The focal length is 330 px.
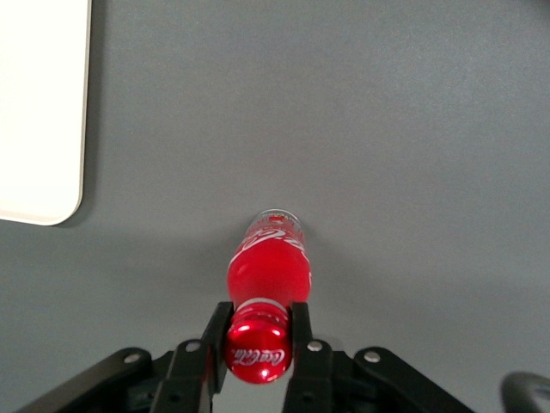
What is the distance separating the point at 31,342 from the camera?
0.330 metres

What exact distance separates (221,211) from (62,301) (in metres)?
0.184

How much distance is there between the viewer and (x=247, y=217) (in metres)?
0.304

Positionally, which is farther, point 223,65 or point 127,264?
point 127,264

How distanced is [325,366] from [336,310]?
0.231 metres

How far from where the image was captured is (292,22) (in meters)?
0.275

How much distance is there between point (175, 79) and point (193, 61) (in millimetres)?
22

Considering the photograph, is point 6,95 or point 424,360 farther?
point 424,360

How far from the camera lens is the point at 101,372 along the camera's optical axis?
96 mm

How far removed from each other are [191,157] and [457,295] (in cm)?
28.0

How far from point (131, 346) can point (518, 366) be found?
386 mm

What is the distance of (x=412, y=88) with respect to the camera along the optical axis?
28.2cm

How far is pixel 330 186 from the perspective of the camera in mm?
298

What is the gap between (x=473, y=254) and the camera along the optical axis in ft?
1.004

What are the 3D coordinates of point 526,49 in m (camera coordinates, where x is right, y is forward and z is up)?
(0.207, 0.275, 0.132)

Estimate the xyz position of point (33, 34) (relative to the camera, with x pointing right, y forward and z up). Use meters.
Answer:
(-0.207, 0.278, 0.146)

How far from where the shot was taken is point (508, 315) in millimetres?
316

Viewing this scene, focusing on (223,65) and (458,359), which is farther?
(458,359)

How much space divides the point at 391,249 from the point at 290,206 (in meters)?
0.102

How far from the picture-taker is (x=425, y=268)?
1.014 ft

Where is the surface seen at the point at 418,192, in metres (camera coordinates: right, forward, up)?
(0.125, 0.297, 0.013)
